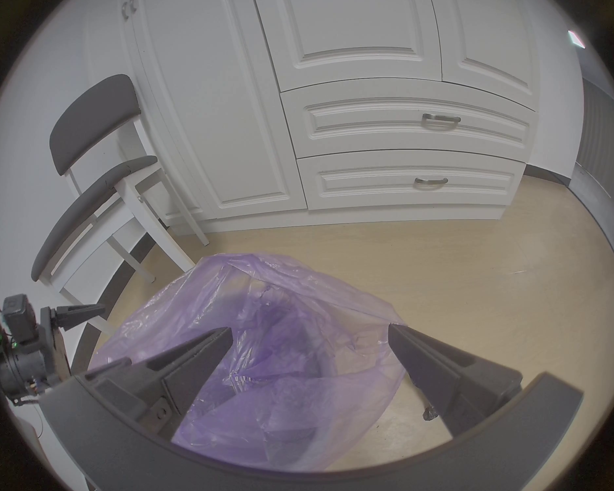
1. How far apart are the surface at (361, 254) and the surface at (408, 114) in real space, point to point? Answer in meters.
approx. 0.404 meters
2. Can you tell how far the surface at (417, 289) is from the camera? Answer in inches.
approx. 15.3 inches
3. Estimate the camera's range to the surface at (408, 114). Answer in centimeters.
approx. 31.1 centimeters
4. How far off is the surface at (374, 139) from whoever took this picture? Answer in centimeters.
approx. 37.6 centimeters
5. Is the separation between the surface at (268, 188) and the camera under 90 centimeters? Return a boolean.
true
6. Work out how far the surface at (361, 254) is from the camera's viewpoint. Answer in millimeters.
approx. 505 millimeters
